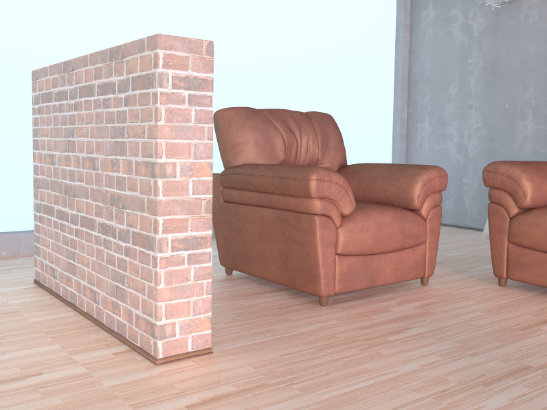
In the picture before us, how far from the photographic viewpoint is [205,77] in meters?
2.01

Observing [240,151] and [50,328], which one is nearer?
[50,328]

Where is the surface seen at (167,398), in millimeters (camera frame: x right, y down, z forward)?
(-298, 545, 1744)

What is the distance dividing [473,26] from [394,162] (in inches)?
57.0

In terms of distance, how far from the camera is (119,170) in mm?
2195

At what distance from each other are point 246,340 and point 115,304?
50cm

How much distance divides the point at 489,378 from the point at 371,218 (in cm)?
106

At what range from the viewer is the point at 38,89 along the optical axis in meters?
2.96

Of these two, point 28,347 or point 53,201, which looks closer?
point 28,347

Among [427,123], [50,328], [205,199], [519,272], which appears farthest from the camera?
[427,123]

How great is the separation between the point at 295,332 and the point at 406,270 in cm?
88

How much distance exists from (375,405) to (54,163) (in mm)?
1839

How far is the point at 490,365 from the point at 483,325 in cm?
46

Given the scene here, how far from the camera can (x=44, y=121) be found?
2898mm

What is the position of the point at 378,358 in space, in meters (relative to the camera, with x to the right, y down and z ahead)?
(0.36, 0.52, 2.07)

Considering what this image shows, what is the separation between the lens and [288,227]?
2.78 metres

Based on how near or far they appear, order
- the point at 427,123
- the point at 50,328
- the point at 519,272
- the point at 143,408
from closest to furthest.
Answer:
the point at 143,408 < the point at 50,328 < the point at 519,272 < the point at 427,123

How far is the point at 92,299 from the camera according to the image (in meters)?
2.47

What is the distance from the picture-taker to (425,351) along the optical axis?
214cm

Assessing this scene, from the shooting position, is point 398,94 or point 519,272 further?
point 398,94

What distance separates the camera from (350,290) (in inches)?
110

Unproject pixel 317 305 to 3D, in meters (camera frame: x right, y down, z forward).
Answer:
(0.20, 0.45, 2.74)

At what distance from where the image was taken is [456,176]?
5395 mm
